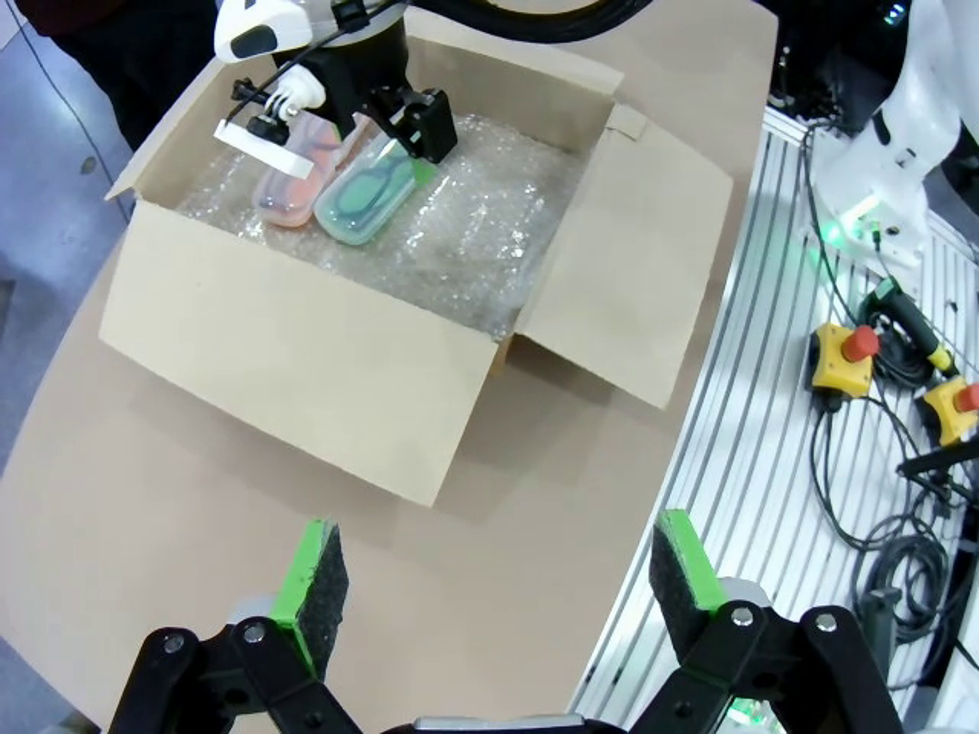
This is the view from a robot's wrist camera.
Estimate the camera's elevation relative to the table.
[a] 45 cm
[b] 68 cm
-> [a] 45 cm
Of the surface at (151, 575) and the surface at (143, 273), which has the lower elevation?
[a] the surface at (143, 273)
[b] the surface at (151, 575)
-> [b] the surface at (151, 575)
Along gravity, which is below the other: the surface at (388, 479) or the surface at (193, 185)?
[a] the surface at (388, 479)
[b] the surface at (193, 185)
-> [b] the surface at (193, 185)
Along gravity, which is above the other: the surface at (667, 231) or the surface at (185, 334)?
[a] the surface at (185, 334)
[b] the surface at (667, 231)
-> [b] the surface at (667, 231)
